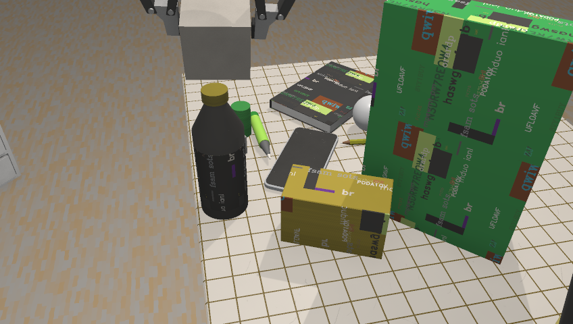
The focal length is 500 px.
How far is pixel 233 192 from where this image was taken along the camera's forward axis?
0.607m

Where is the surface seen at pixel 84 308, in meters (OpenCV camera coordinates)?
(-0.616, 0.447, 1.512)

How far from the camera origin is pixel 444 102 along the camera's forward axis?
0.506 meters

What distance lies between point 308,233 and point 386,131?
0.490 ft

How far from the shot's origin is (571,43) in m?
0.414

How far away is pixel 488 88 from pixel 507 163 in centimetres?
8.3

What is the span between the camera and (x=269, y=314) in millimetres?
520

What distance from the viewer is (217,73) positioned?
41.9cm

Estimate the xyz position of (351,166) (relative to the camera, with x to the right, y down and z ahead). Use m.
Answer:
(0.094, 0.006, 0.718)

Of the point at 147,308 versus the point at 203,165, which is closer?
the point at 203,165

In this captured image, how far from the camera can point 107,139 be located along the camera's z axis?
2.207 meters

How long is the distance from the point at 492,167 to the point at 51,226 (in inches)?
65.66

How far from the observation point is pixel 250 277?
558 millimetres

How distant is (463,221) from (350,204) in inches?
5.39

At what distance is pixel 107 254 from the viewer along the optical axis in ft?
5.517

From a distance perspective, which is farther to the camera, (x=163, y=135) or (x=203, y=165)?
(x=163, y=135)

